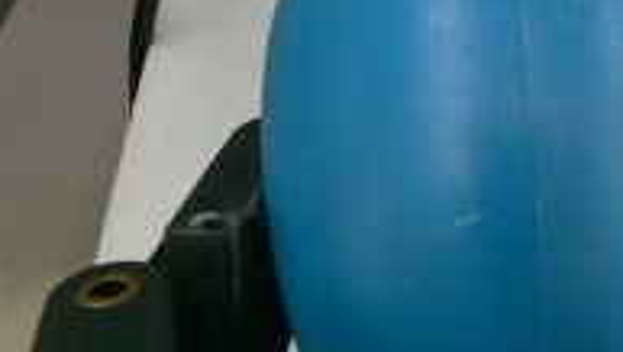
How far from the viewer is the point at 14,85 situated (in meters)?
1.385

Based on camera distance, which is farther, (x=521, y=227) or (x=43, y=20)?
(x=43, y=20)

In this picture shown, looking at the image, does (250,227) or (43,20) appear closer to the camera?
(250,227)

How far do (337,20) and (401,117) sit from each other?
0.012 m

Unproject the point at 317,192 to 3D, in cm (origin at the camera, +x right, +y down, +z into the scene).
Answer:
(0.1, 0.1, 6.9)

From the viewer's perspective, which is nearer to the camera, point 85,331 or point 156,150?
point 85,331

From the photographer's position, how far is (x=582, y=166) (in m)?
0.059

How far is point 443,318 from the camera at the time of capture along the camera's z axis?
0.212 ft

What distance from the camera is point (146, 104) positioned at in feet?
1.073

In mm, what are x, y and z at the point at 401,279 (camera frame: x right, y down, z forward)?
(8, 9, 65)

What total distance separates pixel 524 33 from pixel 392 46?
12 mm

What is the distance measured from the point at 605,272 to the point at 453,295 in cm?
1.4

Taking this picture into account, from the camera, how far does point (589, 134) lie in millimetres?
59

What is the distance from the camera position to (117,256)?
27.9cm

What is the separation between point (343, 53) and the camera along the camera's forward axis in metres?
0.067

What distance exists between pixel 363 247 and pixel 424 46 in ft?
0.064

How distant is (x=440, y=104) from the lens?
6.1 centimetres

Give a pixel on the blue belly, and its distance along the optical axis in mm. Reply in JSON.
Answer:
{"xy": [511, 172], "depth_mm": 60}
